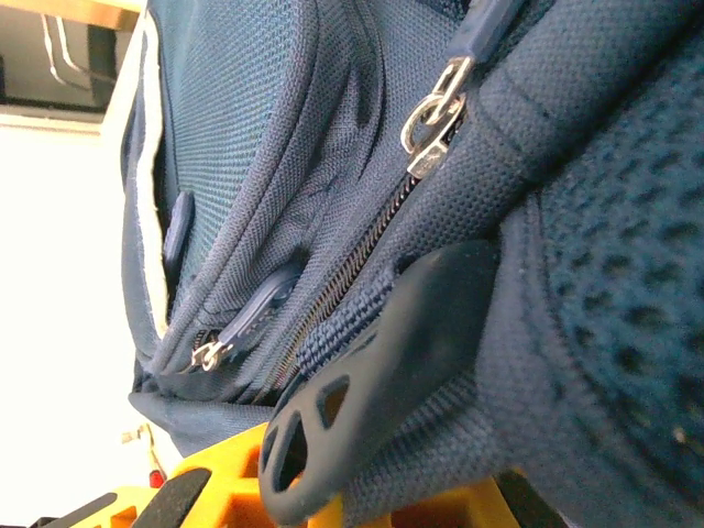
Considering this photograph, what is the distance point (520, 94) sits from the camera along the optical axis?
0.216 ft

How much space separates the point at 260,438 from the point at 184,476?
0.01 metres

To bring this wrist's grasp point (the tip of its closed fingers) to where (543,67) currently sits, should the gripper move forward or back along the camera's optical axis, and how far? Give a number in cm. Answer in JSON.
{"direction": "back", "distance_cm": 3.0}

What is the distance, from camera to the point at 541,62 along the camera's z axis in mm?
64

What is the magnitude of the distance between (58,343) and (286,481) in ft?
2.38

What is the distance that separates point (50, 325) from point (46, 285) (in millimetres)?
59

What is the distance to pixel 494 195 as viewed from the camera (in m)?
0.07

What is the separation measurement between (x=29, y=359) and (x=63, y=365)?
44mm

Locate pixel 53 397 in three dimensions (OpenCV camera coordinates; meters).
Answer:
(-0.432, 0.199, 0.627)

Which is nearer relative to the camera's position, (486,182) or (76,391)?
(486,182)

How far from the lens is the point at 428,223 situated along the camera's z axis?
7.7 cm

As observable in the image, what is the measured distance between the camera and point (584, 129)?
0.211ft

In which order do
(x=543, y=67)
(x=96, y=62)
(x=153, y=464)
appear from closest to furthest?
(x=543, y=67)
(x=153, y=464)
(x=96, y=62)

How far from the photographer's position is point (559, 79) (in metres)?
0.06

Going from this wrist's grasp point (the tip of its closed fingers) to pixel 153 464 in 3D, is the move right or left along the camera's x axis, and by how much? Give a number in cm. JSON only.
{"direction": "left", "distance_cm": 26.7}

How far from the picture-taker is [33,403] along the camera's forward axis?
2.011 ft

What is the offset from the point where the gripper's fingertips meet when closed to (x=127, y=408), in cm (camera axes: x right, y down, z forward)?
(-35.3, 19.9, 58.7)

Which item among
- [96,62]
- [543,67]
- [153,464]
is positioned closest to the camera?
[543,67]

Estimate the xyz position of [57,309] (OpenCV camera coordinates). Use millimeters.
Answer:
(-439, 73, 646)

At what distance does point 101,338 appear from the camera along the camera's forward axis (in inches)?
26.55

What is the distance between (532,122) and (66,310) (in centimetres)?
75.0

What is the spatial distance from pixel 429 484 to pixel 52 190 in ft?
2.56

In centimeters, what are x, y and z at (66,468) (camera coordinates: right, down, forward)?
(-41.2, 30.1, 62.5)

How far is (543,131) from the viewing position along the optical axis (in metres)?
0.07

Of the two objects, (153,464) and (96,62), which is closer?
(153,464)

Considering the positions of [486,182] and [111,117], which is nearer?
[486,182]

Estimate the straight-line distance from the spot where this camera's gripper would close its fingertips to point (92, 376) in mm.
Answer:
705
